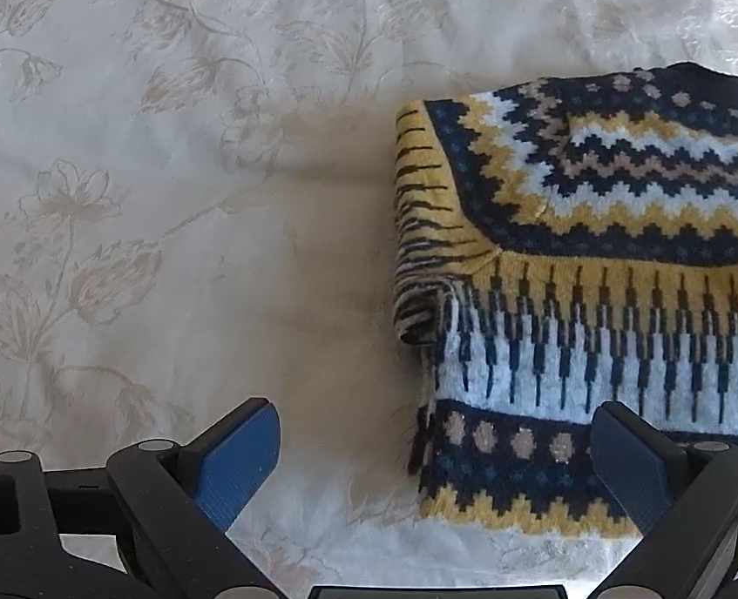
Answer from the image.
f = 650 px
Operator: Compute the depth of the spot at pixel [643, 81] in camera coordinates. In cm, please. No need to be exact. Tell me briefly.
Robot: About 35 cm from the camera.
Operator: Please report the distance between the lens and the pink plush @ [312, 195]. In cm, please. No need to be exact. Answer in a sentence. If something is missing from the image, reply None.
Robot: None
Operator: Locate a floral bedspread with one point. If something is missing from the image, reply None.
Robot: [181, 49]
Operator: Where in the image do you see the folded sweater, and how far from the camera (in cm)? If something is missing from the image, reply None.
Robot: [601, 275], 29 cm
